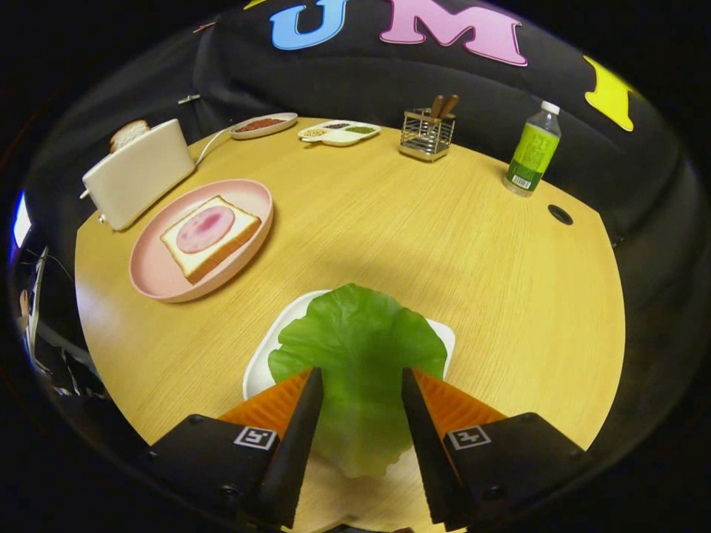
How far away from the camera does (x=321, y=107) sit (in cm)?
62.4

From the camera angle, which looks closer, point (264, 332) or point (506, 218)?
point (264, 332)

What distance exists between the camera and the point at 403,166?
0.384m

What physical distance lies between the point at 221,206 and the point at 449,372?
1.062 feet

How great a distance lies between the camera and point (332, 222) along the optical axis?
29.1 centimetres

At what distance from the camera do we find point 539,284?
0.722 ft

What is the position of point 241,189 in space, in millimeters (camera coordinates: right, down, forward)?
(-162, -126, 302)

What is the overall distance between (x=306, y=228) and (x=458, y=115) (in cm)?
53.3

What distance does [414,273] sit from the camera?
9.37 inches

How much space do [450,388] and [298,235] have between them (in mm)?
237

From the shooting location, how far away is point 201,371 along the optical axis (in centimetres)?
16.9

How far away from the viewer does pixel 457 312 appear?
0.678 feet

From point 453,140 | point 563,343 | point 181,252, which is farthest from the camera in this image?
point 453,140

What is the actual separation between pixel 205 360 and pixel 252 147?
0.534 metres

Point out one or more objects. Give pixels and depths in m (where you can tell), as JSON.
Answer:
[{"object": "white tray", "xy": [257, 363], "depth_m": 0.164}, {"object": "wood-grain tabletop", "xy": [443, 244], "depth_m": 0.262}, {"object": "ham-topped bread", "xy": [210, 235], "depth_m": 0.233}, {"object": "smooth pink plate", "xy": [158, 277]}, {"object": "toaster", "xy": [138, 175]}]

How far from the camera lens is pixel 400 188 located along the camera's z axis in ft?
1.107

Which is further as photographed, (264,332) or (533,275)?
(533,275)

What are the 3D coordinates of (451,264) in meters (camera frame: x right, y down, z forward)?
(0.101, -0.003, 0.243)
